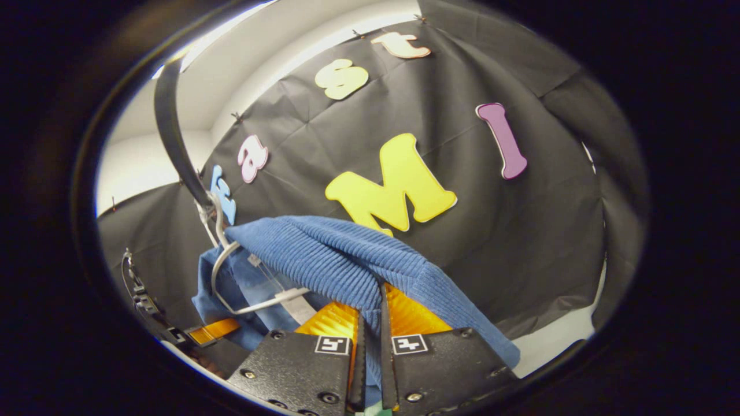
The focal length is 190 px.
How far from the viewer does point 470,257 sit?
558mm

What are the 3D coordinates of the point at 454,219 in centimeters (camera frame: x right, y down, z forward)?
(26.2, 2.5, 54.2)

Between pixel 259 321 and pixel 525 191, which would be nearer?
pixel 259 321

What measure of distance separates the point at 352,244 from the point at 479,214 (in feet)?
1.72

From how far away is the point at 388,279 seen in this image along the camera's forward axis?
0.461 ft

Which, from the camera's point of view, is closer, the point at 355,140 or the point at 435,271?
the point at 435,271

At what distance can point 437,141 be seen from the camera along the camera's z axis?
0.52 metres

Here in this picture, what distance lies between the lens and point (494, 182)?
0.50m

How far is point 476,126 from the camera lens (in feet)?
1.57

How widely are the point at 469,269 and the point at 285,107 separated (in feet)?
3.37

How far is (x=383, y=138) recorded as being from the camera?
0.55 metres

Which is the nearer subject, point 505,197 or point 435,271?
point 435,271

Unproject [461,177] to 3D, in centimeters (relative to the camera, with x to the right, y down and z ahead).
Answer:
(28.0, -12.5, 51.8)

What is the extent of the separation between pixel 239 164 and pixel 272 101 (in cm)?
36.9

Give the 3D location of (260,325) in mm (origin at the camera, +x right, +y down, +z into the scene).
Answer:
(-175, 202, 200)

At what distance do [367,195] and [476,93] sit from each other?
1.914ft

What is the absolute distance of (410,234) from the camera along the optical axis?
0.57 metres

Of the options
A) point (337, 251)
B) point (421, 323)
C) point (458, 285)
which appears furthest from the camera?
point (458, 285)

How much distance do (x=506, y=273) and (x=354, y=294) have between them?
72.7 cm

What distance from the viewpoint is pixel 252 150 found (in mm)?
657

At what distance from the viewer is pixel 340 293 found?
0.12m

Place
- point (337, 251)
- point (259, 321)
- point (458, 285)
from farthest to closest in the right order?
point (458, 285), point (259, 321), point (337, 251)

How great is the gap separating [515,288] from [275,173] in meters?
1.14
